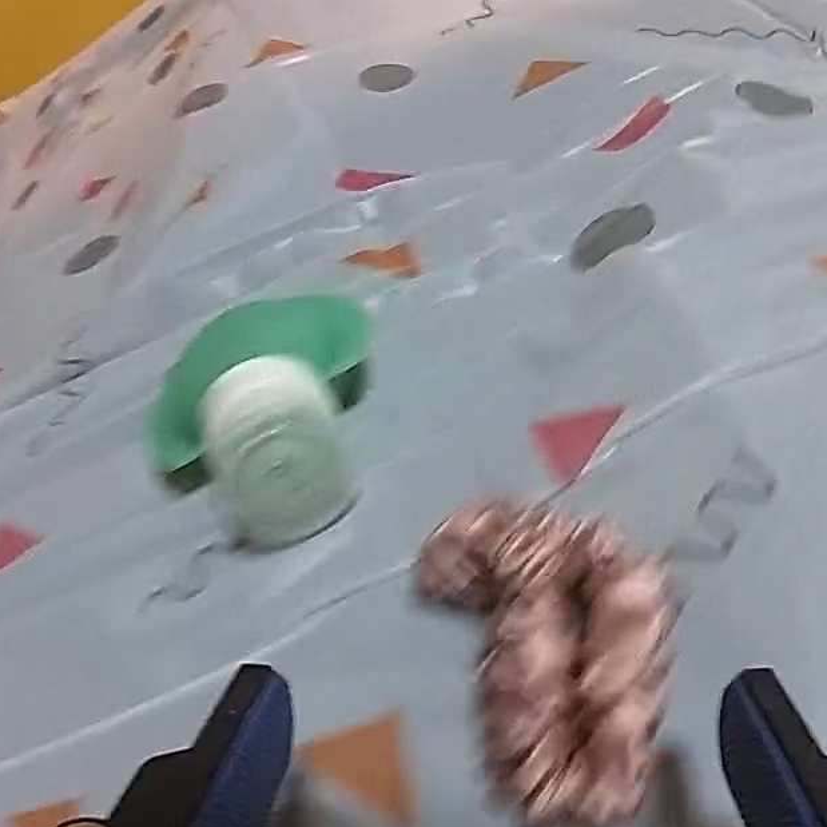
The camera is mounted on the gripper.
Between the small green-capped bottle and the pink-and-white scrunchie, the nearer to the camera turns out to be the pink-and-white scrunchie.
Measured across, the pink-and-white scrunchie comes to 4.1 centimetres.
